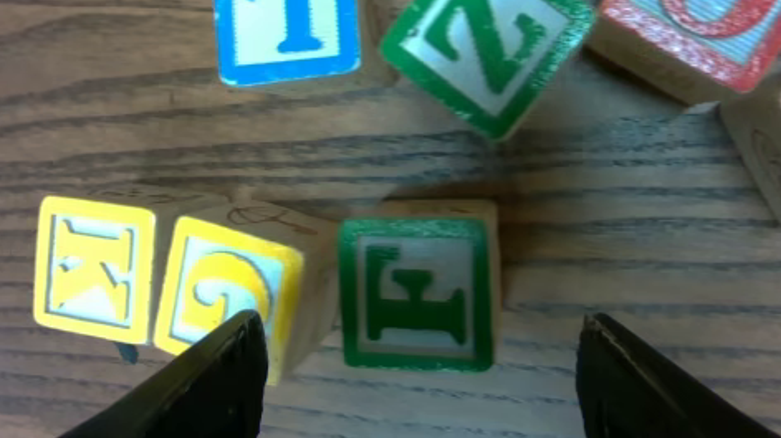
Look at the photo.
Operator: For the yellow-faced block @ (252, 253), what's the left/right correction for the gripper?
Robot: 3.4 centimetres left.
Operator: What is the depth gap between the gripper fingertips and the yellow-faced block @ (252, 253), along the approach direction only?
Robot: 1.7 centimetres.
